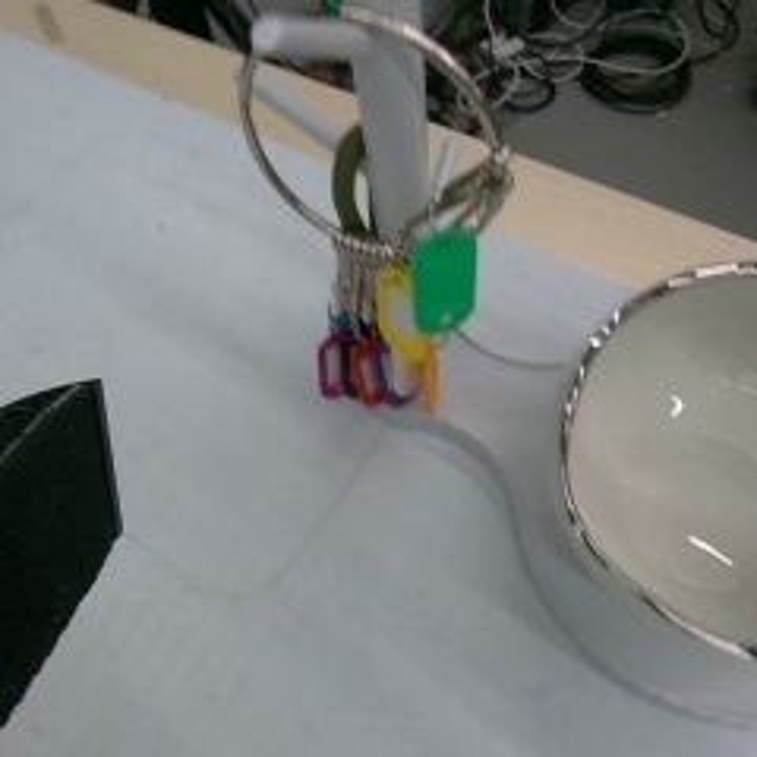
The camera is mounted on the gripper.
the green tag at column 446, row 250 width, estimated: 2 centimetres
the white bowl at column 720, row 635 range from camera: 21 centimetres
